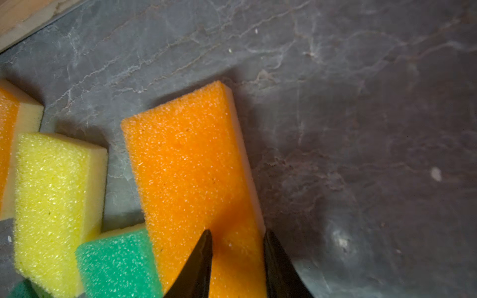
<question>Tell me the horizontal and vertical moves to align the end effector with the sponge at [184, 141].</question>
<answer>Left by 2.7cm and up by 4.8cm</answer>
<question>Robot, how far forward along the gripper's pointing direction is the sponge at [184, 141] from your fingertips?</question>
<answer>2.2cm</answer>
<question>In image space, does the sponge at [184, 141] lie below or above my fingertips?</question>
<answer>Above</answer>
